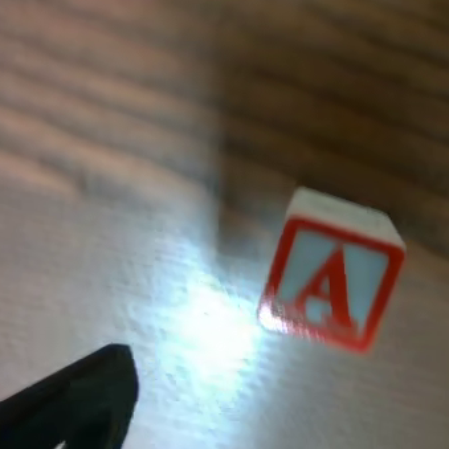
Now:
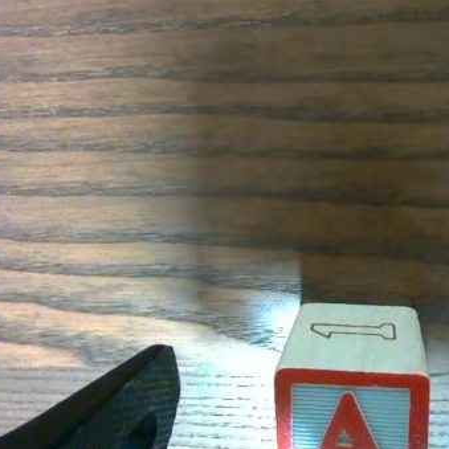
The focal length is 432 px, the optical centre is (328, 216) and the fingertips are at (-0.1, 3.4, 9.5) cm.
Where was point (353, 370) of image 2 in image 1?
[349, 229]
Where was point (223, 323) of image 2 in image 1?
[225, 193]
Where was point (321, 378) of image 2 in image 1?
[322, 229]
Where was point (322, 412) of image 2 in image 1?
[314, 257]
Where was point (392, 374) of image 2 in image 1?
[378, 239]
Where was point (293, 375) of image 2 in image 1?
[301, 222]
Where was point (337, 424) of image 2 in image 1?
[323, 269]
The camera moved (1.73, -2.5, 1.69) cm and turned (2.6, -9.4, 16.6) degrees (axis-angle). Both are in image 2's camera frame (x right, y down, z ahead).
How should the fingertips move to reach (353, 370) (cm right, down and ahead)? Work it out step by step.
Match in image 1: (349, 229)
Lens distortion: small
Corrected for the turn = (349, 229) rotated by (-2.6, 9.4, -16.6) degrees = (426, 232)
Disparity in y = 232 - 370 = -138 px
Pixels from centre = 232 - 216 = 16 px
Depth = (focal length * move down - pixels from centre * move ahead) / disparity = (432 * (-2.5) - 16 * 1.69) / (-138) = (-1080 - 27.04) / (-138) = -1107.04 / (-138) = 8.0 cm
Right of the camera = (x - centre x) * depth / focal length = (353 - 328) * 8.0 / 432 = 0.5 cm
Down from the camera = (y - centre y) * depth / focal length = (370 - 216) * 8.0 / 432 = 2.9 cm
Offset = (right, down, depth) - fingertips = (0.5, 2.9, 8.0) - (-0.1, 3.4, 9.5) = (0.6, -0.5, -1.5) cm
Between the fingers? maybe
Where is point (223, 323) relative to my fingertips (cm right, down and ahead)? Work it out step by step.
Match in image 1: (225, 193)
Lens distortion: small
Corrected for the turn = (225, 193) rotated by (-2.6, 9.4, -16.6) degrees = (297, 232)
Disparity in y = 232 - 323 = -91 px
Pixels from centre = 232 - 216 = 16 px
Depth = (focal length * move down - pixels from centre * move ahead) / disparity = (432 * (-2.5) - 16 * 1.69) / (-91) = (-1080 - 27.04) / (-91) = -1107.04 / (-91) = 12.2 cm
Right of the camera = (x - centre x) * depth / focal length = (223 - 328) * 12.2 / 432 = -3.0 cm
Down from the camera = (y - centre y) * depth / focal length = (323 - 216) * 12.2 / 432 = 3.0 cm
Offset = (right, down, depth) - fingertips = (-3.0, 3.0, 12.2) - (-0.1, 3.4, 9.5) = (-2.9, -0.4, 2.7) cm
Between the fingers? no
